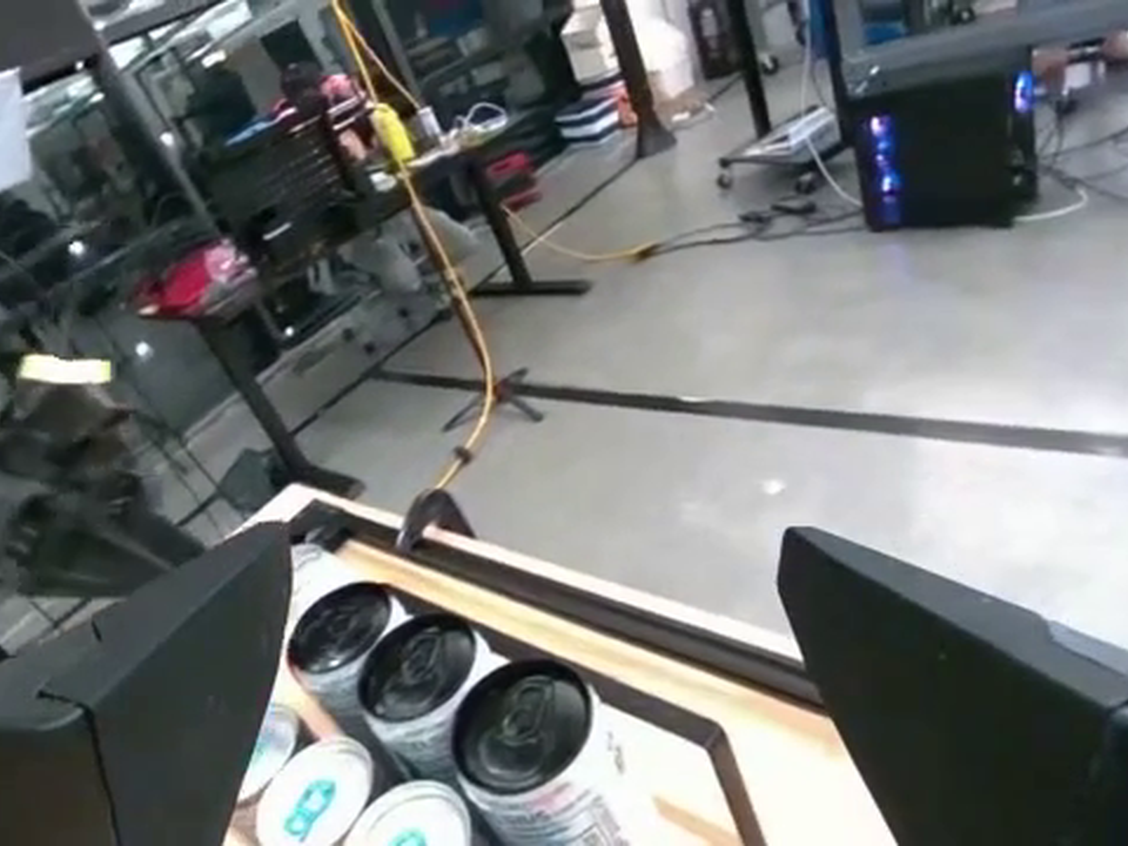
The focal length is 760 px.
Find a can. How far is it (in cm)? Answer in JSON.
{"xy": [539, 755], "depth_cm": 25.5}
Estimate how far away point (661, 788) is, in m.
0.29
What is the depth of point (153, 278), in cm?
270.6
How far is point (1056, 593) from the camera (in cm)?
133.8
